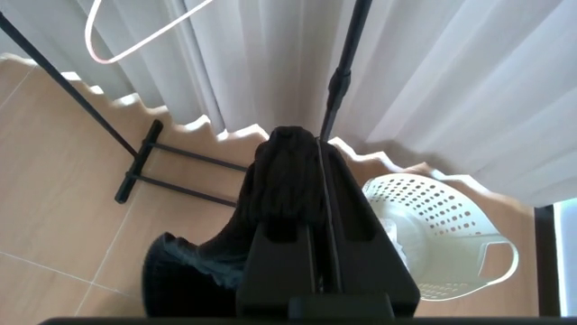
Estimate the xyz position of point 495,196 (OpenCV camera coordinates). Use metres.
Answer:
(0.935, 0.150, 1.316)

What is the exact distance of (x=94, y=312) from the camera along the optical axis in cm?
108.0

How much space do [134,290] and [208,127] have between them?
0.75 meters

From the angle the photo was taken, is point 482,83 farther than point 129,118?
No

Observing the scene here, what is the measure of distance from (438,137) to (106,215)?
1.35m

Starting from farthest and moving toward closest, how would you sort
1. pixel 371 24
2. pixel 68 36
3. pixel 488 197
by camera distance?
pixel 488 197, pixel 68 36, pixel 371 24

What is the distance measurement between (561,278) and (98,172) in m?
1.91

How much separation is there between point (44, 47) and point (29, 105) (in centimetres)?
34.6

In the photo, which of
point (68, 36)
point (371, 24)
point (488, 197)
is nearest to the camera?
point (371, 24)

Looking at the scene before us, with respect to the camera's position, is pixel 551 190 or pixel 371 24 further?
pixel 551 190

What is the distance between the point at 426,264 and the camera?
112.8 centimetres

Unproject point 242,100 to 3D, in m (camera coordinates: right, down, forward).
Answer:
(-0.176, -0.247, 1.168)

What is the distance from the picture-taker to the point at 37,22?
3.472ft

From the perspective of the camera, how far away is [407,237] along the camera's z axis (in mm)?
1206

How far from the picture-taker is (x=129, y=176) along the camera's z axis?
4.180 ft

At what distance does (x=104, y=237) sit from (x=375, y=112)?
1171 millimetres

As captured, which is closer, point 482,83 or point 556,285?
point 482,83

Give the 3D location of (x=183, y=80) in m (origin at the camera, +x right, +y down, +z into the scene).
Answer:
(-0.405, -0.320, 1.144)

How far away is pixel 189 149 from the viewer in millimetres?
1364

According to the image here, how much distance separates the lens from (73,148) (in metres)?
1.34

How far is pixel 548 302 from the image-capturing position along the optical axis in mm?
1115

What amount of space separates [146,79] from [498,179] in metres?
1.49

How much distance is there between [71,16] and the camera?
96.8 centimetres
